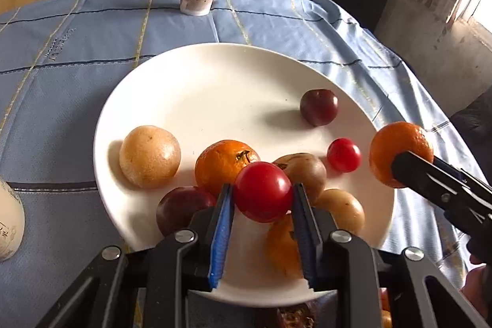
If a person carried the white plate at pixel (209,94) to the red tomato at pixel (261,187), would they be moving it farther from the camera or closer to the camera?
closer
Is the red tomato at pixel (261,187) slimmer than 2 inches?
Yes.
